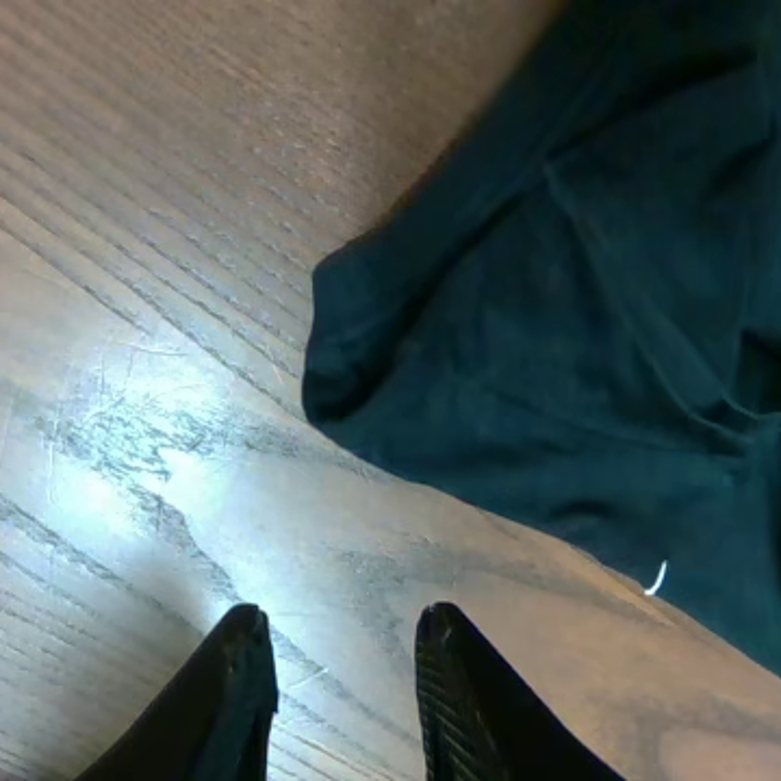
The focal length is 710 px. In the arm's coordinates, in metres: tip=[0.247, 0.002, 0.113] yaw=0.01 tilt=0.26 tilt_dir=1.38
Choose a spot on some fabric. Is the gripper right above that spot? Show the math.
Fabric: pixel (699, 267)
Going straight down, the gripper lands at: (321, 418)
Gap right in the image ≈ 0.112 m
Gap up in the image ≈ 0.047 m
Image right, in the arm's axes = (cos(yaw), sin(yaw)) = (cos(0.01), sin(0.01)) = (1.000, 0.010)
Image up, in the arm's axes = (-sin(yaw), cos(yaw)) = (-0.010, 1.000)
Move = gap right * image right + gap up * image up = 0.112 * (1.000, 0.010) + 0.047 * (-0.010, 1.000) = (0.112, 0.048) m
Goal = tip + move = (0.247, 0.002) + (0.112, 0.048) = (0.359, 0.050) m
Distance to move = sqrt(0.112^2 + 0.048^2) = 0.122 m
Lined up (within 0.02 m)? 0.122 >= 0.02, so no
